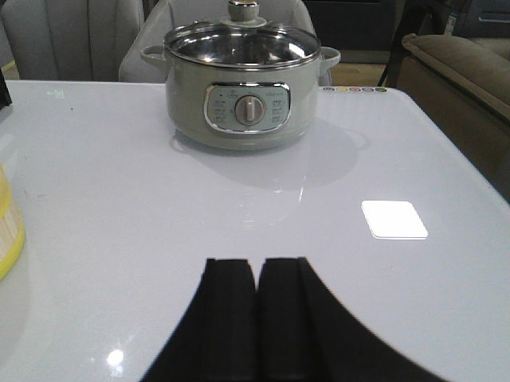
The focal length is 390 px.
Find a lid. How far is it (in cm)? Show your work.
Position in the image: (243, 41)
Edge pixels: (176, 28), (317, 40)
Apparent size = √((317 - 176)² + (40 - 28)²) = 142 px
True size ≈ 22.4 cm
Distance = focal length · true size / apparent size = 390 · 22.4 / 142 = 61.5 cm
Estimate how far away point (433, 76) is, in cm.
141.7
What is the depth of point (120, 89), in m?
0.80
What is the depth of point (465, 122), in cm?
122.5
